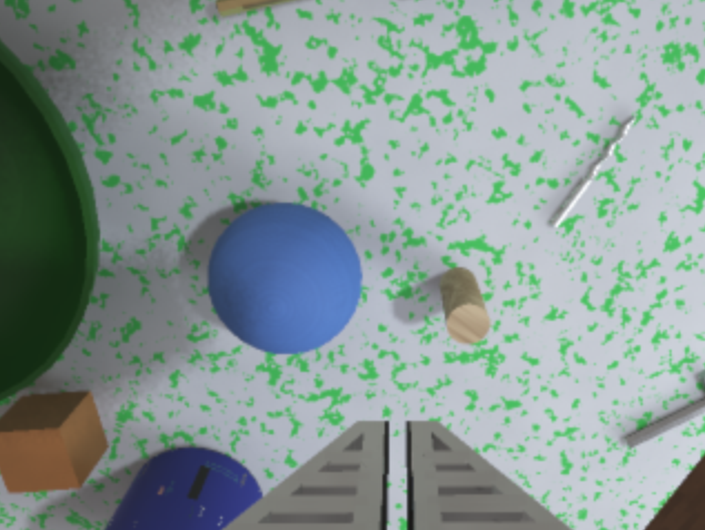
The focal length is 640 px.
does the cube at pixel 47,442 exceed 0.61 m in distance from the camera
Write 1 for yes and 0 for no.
0
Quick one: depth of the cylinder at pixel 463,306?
Maybe 0.273 m.
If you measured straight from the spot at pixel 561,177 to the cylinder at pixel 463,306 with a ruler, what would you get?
Straight line: 0.083 m.
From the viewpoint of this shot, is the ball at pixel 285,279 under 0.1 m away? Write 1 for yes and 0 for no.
0
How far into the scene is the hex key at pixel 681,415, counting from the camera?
Approximately 0.332 m.
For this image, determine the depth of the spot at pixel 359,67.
About 0.292 m from the camera.
